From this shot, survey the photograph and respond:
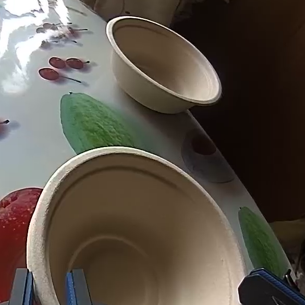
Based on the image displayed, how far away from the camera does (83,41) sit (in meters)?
0.345

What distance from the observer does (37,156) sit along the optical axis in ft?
0.694

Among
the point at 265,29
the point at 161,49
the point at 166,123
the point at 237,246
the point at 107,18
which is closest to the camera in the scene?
the point at 237,246

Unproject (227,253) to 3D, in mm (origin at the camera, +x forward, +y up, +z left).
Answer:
(186, -58, -48)

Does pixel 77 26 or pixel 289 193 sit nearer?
pixel 77 26

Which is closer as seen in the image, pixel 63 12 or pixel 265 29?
pixel 63 12

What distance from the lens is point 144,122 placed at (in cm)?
30.9

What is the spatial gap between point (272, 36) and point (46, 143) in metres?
0.861

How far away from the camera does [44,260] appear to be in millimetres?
111

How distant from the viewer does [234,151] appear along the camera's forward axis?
0.999m

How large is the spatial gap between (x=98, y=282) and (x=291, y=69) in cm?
87.7

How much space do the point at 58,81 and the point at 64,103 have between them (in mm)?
29

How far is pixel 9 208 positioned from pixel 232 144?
89.5 cm

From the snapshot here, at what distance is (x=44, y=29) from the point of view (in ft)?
1.065

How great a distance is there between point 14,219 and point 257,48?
0.914 m

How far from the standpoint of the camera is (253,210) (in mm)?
339

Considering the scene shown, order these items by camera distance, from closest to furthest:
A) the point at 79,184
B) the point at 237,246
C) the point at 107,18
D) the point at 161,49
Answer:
1. the point at 79,184
2. the point at 237,246
3. the point at 161,49
4. the point at 107,18

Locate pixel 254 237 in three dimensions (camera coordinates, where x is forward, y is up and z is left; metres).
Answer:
(0.306, -0.080, -0.107)

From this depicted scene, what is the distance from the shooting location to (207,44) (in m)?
0.997

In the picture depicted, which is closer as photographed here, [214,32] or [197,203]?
[197,203]

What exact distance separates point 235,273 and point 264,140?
2.689ft

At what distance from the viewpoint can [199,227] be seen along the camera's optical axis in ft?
0.642

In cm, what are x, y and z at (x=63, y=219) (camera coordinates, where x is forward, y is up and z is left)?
(15.0, -3.3, 4.3)
